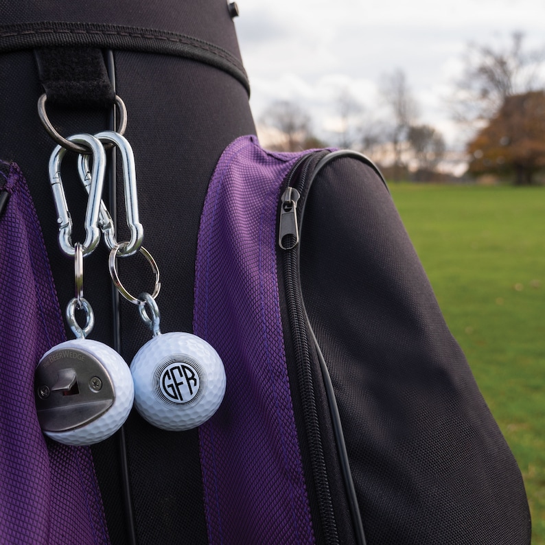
* **depth reading for the white golf ball located at (117, 384) (m):** 0.352
* **the point at (265, 303) depth from viewpoint (m):** 0.394
* **Euclidean distance the point at (265, 303) to the monogram golf ball located at (178, 381) (m):** 0.058
* **camera depth of the metal bottle opener plate (m):** 0.351
* **depth to the golf ball bottle opener located at (81, 362) (m):** 0.350
